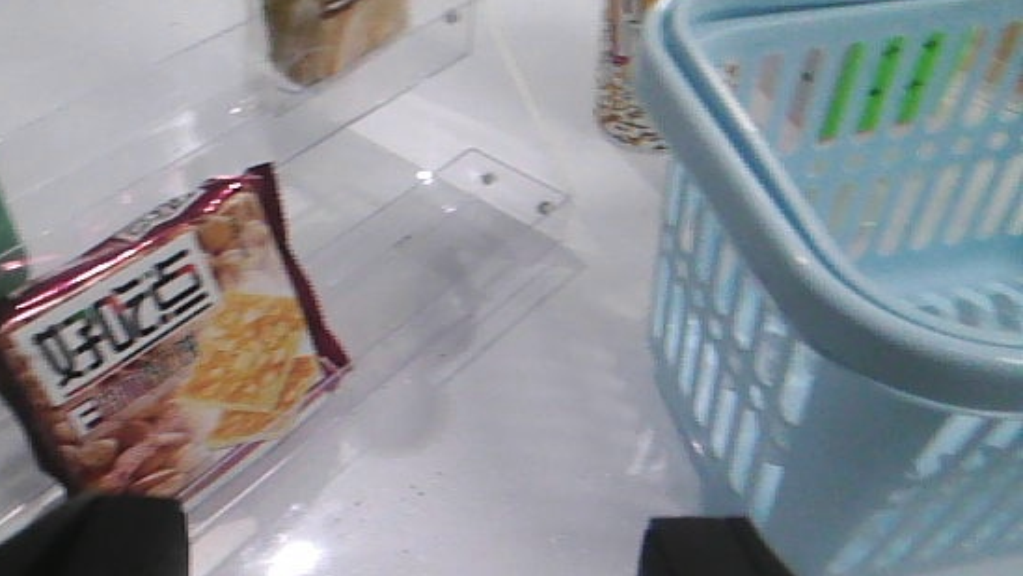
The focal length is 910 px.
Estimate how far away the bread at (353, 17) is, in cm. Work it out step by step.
Actual span ≈ 7.4 cm
Edge pixels: (265, 17), (407, 17)
Apparent span = 407 - 265 = 142 px
Distance from the camera = focal length × actual span / apparent span = 910 × 7.4 / 142 = 47.4 cm
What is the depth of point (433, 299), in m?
0.525
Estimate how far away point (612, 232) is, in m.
0.561
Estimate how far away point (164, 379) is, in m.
0.386
